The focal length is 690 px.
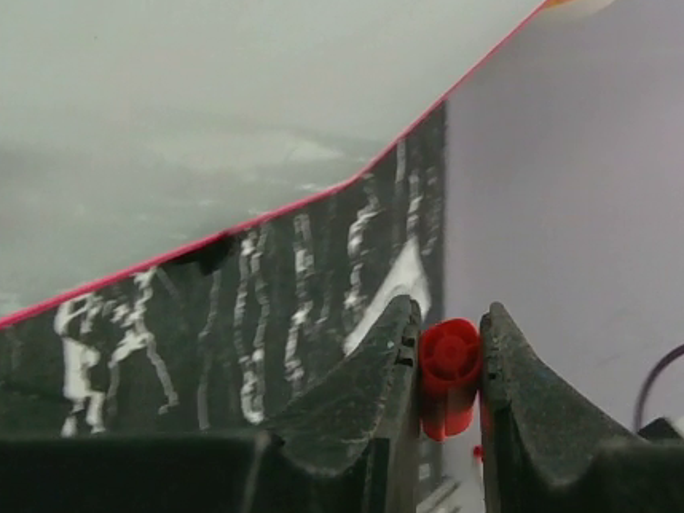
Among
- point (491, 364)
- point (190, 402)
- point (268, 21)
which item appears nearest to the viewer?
point (491, 364)

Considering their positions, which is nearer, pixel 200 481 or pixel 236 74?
pixel 200 481

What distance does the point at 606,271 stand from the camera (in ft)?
2.441

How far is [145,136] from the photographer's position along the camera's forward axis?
19.9 cm

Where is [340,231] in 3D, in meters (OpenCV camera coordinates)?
(0.001, -0.020, 0.556)

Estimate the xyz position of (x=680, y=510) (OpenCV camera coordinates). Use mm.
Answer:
(15, 11, 29)

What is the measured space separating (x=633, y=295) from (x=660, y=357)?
0.242 ft

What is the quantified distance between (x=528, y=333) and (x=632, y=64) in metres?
0.335

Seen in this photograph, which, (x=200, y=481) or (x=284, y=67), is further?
(x=284, y=67)

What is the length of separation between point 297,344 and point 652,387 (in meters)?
0.434

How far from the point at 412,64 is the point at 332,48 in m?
0.100

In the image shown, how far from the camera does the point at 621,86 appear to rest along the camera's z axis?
75.0 centimetres

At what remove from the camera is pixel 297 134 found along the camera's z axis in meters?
0.302

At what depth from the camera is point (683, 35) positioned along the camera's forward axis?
2.372 feet

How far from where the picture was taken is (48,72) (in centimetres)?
14.3

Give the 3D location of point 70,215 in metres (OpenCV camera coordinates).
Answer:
(-0.077, -0.012, 0.216)

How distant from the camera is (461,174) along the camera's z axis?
0.827m

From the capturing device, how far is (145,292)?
363 mm

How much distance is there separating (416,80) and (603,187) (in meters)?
0.462

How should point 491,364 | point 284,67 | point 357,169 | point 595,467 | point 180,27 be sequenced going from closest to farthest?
1. point 595,467
2. point 491,364
3. point 180,27
4. point 284,67
5. point 357,169

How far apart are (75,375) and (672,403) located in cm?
61.3

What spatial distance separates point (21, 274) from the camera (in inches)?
9.10

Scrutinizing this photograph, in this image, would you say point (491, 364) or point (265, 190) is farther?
point (265, 190)
